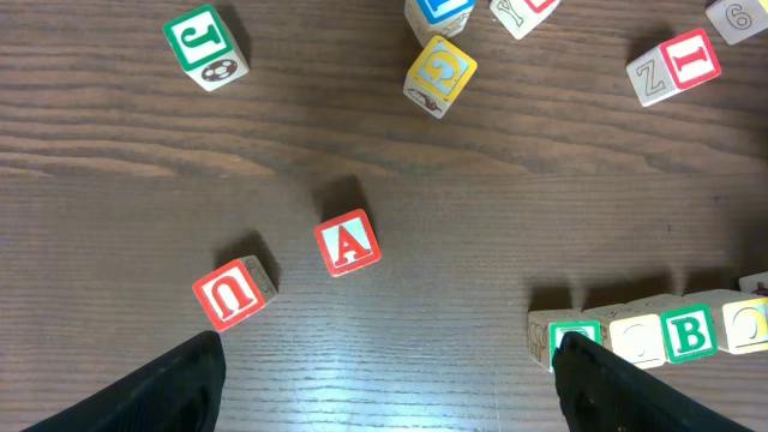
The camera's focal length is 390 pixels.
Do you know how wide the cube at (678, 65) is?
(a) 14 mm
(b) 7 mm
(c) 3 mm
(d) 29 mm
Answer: (d)
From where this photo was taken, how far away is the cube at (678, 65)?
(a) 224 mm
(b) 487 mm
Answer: (a)
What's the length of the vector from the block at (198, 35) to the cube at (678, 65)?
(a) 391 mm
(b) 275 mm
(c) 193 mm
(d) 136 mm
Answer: (b)
